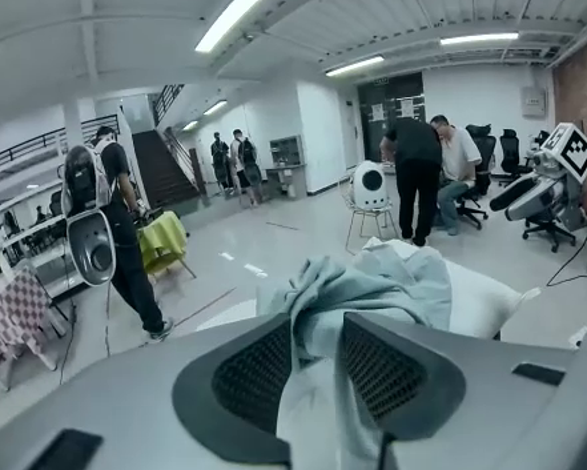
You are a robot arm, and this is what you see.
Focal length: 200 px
Q: Find the distance between the point at x=269, y=181 and the camera. Give it in meters. Round it.
A: 4.6 m
Q: Find the distance between the point at x=147, y=293 and the camera. Give it in meters. Round it.
A: 1.3 m
Q: Find the distance between the point at x=411, y=199 and the camera. Give it in meters. Round it.
A: 1.6 m
Q: Find the distance between the point at x=341, y=44 and the camera. Give it in meters. Round it.
A: 2.6 m
Q: Find the distance between the point at x=300, y=140 and the camera. Give it in meters. Round it.
A: 3.8 m
Q: Find the distance between the point at x=381, y=188 and the camera. Give it in meters. Round it.
A: 1.6 m
Q: Is the point at x=270, y=44 out past 1 m from the camera? Return a boolean.
A: true
Q: Find the distance between the point at x=300, y=140 and the point at x=411, y=199. Give it in meters. Round it.
A: 2.9 m
